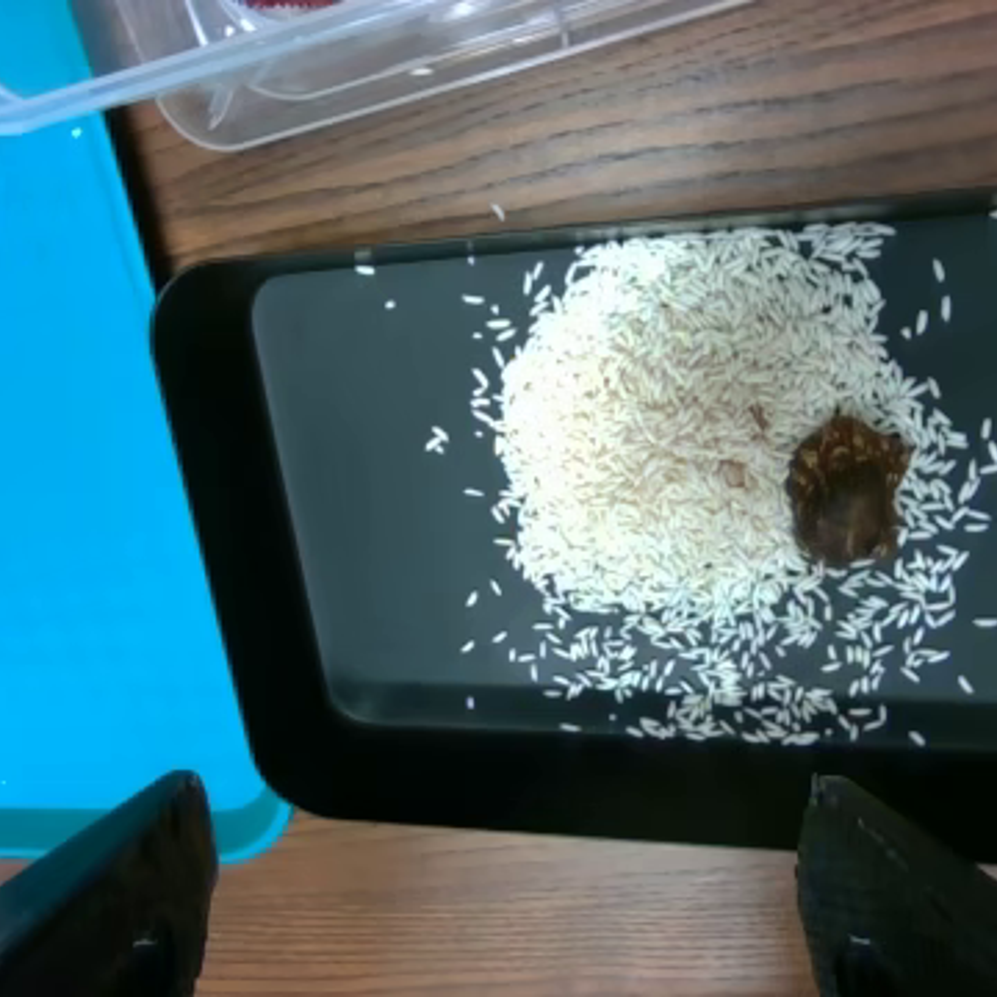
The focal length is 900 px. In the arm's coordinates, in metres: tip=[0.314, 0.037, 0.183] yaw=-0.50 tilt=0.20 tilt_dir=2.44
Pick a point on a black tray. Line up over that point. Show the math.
Black tray: at (317, 375)
Where the gripper would land: (631, 380)
Error right in the image ≈ -0.100 m
Error up in the image ≈ -0.005 m
Image right, in the arm's axes = (cos(yaw), sin(yaw)) = (cos(-0.50), sin(-0.50)) = (0.878, -0.479)
Image up, in the arm's axes = (-sin(yaw), cos(yaw)) = (0.479, 0.878)
Move = error right × image right + error up × image up = -0.100 × (0.878, -0.479) + (-0.005) × (0.479, 0.878) = (-0.090, 0.044) m
Target = tip + move = (0.314, 0.037) + (-0.090, 0.044) = (0.224, 0.081) m
Length of the move = √((-0.090)² + 0.044²) = 0.100 m
Lined up to begin with (within 0.02 m)? 0.100 ≥ 0.02, so no
